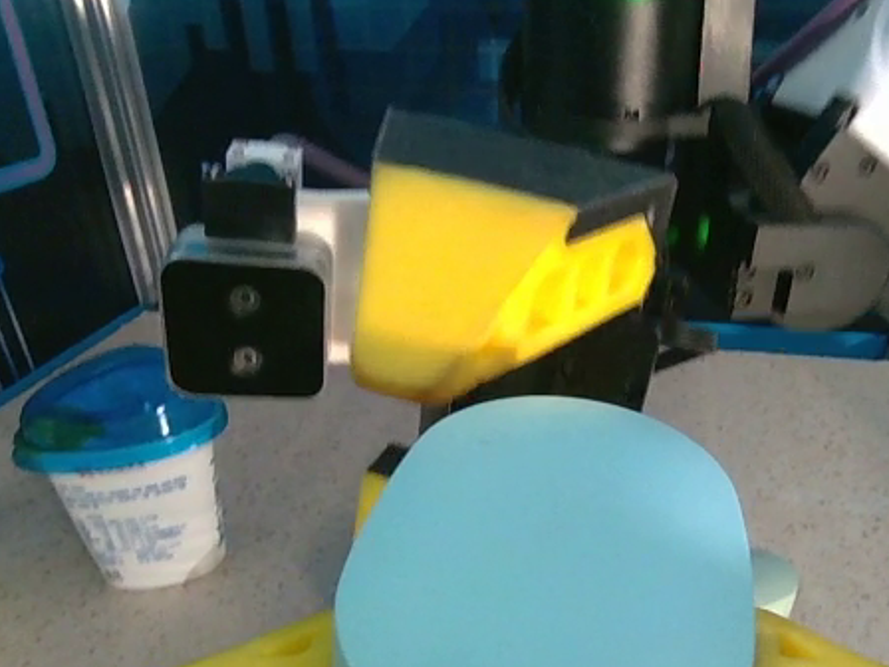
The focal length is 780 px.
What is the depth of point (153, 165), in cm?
75.4
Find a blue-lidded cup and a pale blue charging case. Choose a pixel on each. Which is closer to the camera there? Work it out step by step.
Blue-lidded cup: at (122, 443), depth ≈ 36.7 cm
Pale blue charging case: at (544, 608), depth ≈ 6.7 cm
Comparison: 6.7 < 36.7
Closer to the camera: pale blue charging case
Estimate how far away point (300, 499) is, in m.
0.49
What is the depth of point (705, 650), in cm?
6.5
